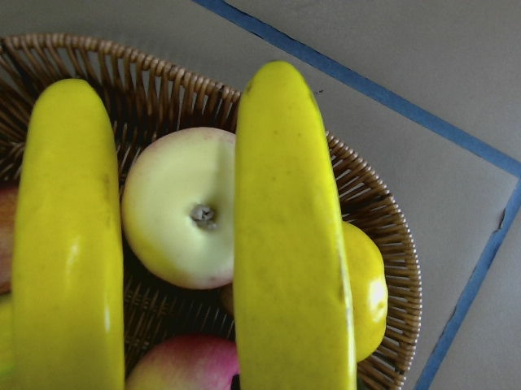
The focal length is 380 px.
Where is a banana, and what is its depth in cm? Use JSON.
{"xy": [291, 290], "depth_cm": 10.6}
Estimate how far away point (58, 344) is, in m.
0.135
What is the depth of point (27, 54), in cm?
18.8
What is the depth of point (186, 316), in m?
0.231
